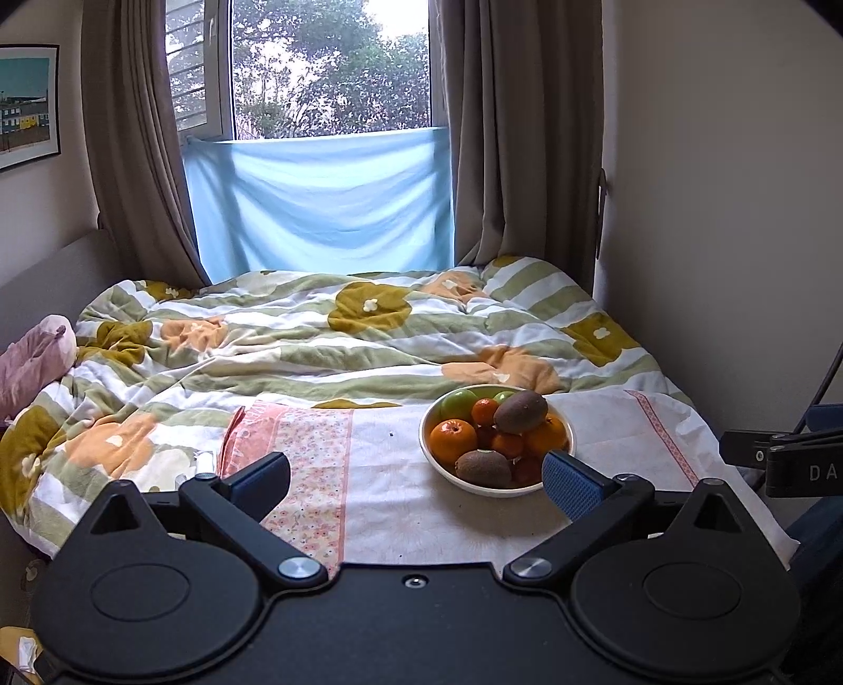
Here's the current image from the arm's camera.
Query: Say which is more distant from the camera: the brown kiwi or the blue sheet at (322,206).
Result: blue sheet
Query: Say which is more distant from the camera: the cloth-covered table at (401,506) or the flowered duvet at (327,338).
Result: flowered duvet
Query: Not the length, the width: how wide is the brown kiwi? [cm]
Result: 4.7
Query: Give me a length estimate for the brown kiwi. [cm]
Result: 6.9
